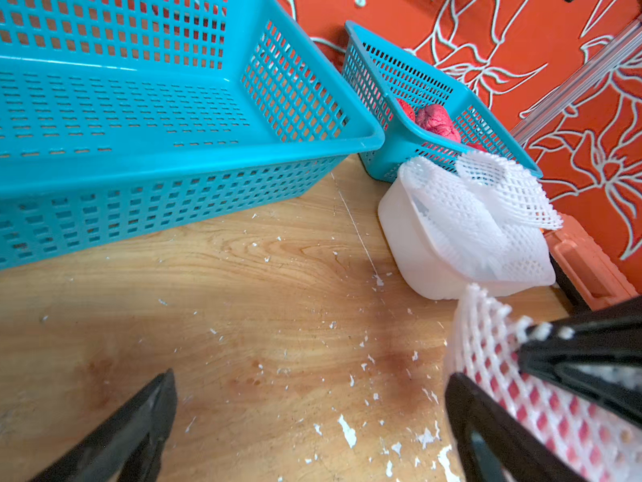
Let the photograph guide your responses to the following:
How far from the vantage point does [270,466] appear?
171mm

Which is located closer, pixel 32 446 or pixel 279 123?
pixel 32 446

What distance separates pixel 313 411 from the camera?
0.655 ft

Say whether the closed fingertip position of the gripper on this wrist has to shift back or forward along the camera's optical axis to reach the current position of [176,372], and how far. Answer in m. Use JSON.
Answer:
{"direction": "forward", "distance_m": 0.075}

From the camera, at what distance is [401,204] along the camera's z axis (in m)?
0.311

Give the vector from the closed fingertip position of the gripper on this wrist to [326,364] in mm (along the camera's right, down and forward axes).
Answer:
(7, 46, 127)

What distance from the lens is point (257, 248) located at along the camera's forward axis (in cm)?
24.9

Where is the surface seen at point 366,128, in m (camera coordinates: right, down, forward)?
(0.043, -0.102, 0.259)

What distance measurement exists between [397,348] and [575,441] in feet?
0.457

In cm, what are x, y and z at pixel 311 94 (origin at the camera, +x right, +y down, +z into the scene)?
(-1.0, -15.2, 29.4)

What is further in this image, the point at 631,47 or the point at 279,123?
the point at 631,47

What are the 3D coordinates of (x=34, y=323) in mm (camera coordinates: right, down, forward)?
(-165, 44, 151)

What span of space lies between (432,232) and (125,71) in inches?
14.45

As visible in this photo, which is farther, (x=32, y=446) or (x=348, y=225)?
(x=348, y=225)

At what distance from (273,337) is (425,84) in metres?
0.553

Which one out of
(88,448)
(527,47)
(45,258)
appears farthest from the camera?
(527,47)

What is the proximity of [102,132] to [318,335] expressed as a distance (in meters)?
0.255

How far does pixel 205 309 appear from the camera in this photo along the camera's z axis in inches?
7.88

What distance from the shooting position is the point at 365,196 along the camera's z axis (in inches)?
14.82

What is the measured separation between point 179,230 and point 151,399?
0.165 m

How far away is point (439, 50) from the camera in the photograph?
523mm

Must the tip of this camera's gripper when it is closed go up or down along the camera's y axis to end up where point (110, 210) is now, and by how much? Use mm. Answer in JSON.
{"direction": "up", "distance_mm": 64}

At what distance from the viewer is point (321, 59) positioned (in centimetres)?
28.4

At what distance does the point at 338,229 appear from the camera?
0.317m

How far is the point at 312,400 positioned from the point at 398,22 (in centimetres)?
55.4

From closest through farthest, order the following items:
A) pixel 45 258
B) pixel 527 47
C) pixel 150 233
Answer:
pixel 45 258 < pixel 150 233 < pixel 527 47

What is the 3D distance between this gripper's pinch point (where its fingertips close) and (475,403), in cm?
5.0
